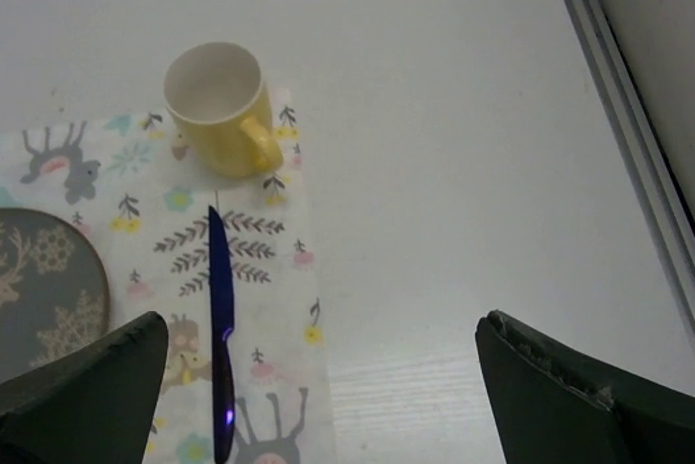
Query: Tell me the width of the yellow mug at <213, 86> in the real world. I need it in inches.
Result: My estimate is 2.8 inches.
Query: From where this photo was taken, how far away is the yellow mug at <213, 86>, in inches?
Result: The yellow mug at <213, 86> sits about 16.7 inches away.
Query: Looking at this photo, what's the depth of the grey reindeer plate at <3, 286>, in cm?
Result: Looks like 43.4 centimetres.
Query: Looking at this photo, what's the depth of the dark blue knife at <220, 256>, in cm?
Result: Looks like 44.2 centimetres.
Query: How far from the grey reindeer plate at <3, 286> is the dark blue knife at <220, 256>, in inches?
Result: Around 7.3 inches, point to point.
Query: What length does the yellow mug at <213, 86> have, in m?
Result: It comes to about 0.113 metres.
